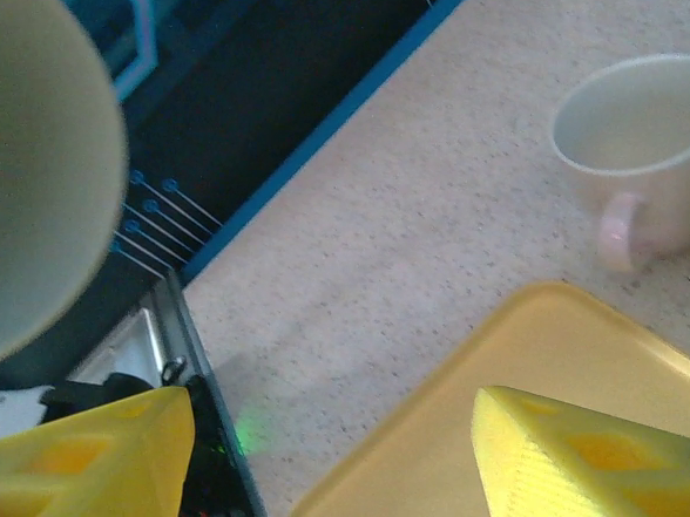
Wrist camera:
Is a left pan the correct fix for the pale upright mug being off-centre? No.
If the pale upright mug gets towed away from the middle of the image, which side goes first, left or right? Right.
